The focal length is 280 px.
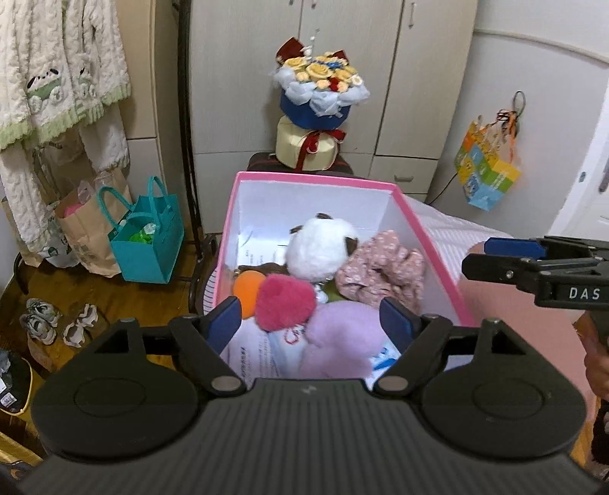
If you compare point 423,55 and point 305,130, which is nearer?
point 305,130

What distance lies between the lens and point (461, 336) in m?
0.084

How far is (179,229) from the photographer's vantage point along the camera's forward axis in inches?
40.33

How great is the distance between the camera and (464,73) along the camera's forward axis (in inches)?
37.57

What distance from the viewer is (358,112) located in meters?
0.977

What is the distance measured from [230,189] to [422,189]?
0.884m

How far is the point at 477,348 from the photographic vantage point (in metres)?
0.070

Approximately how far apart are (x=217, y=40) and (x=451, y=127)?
1.016 m

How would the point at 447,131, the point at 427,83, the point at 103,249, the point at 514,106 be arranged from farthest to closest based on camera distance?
the point at 447,131 > the point at 427,83 > the point at 103,249 > the point at 514,106

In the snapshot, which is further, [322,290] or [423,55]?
[423,55]

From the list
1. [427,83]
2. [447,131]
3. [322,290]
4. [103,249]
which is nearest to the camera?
[322,290]

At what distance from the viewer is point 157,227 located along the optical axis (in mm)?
835

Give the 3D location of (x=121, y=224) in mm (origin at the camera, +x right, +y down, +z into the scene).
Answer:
(-657, -37, 852)

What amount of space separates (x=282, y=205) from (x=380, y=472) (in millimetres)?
342

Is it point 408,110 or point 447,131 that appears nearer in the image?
point 408,110

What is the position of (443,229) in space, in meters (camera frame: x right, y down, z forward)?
(0.258, -0.011, 0.496)

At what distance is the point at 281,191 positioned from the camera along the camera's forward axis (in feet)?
1.150

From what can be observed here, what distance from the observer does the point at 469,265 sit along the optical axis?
6.72 inches

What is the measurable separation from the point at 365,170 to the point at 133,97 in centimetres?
99.2

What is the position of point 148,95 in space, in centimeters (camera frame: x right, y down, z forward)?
(-60.0, -52.8, 85.6)

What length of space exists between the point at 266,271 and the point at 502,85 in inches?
41.57

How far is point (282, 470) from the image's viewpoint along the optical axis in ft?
0.118

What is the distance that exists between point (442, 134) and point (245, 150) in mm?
839
